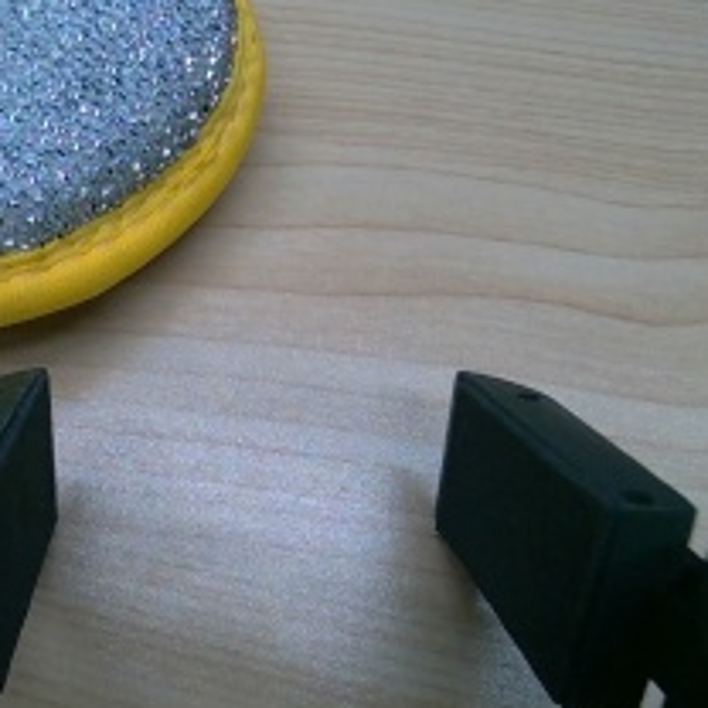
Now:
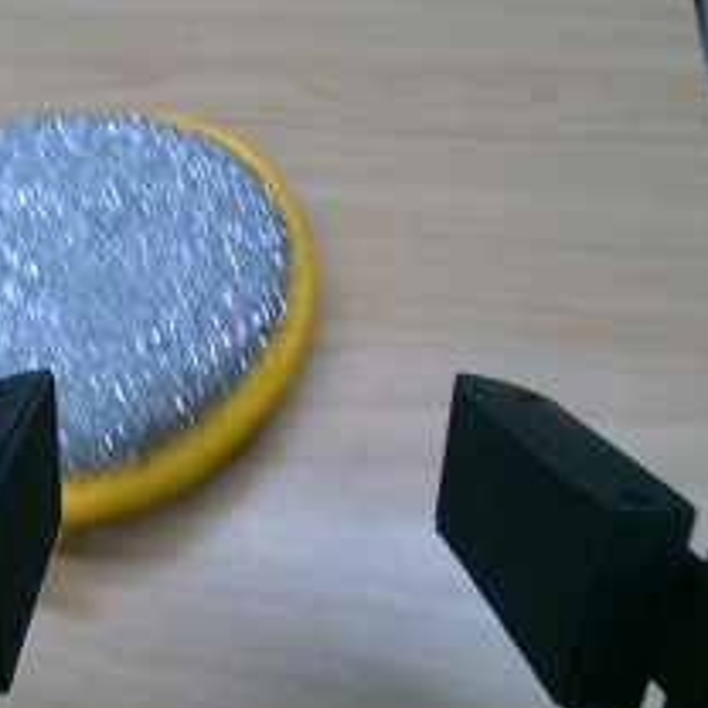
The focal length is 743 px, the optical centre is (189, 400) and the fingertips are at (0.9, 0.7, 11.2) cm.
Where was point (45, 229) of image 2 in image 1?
out of view
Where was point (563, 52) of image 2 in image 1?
out of view
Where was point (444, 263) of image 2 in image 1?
[407, 80]
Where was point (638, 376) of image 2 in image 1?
[625, 208]
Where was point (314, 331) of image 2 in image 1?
[253, 145]
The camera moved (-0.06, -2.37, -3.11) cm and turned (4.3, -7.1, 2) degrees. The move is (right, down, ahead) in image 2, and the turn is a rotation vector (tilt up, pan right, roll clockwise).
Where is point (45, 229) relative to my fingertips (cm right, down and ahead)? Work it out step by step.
Match in image 1: out of view, so can't triangulate
Depth by eye ≈ 16.6 cm
Right of the camera = (x - centre x) · depth / focal length = (45 - 189) · 16.6 / 743 = -3.2 cm
Down from the camera = (y - centre y) · depth / focal length = (229 - 400) · 16.6 / 743 = -3.8 cm
From the fingertips = (right, down, depth) - fingertips = (-3.2, -3.8, 16.6) - (0.9, 0.7, 11.2) = (-4.1, -4.5, 5.4) cm
Between the fingers? no
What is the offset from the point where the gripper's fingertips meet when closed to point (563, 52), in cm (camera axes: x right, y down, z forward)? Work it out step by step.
Match in image 1: out of view, so can't triangulate
Depth by eye ≈ 22.3 cm
Right of the camera ≈ 11.4 cm
Down from the camera ≈ -10.6 cm
From the fingertips = (right, down, depth) - fingertips = (11.4, -10.6, 22.3) - (0.9, 0.7, 11.2) = (10.5, -11.3, 11.1) cm
Between the fingers? no
